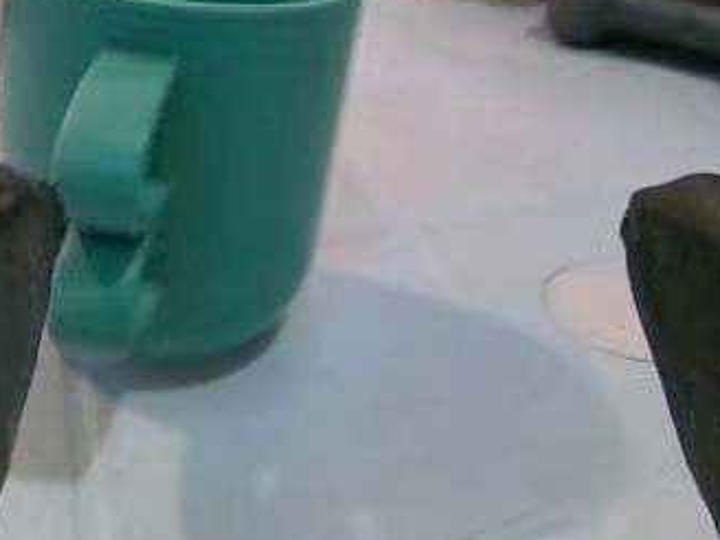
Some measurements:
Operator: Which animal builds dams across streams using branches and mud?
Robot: The beaver
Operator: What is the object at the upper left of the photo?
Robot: A green mug
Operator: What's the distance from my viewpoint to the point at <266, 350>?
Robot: 9.2 inches
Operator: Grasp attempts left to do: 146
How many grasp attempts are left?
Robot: 146 grasp attempts
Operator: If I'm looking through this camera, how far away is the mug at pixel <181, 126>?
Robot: 6.6 inches
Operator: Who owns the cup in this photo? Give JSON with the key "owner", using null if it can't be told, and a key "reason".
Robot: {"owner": null, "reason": "The photo doesn't show who owns the cup."}
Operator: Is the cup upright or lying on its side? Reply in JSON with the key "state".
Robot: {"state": "upright"}
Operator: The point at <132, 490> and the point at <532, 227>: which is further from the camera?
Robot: The point at <532, 227>
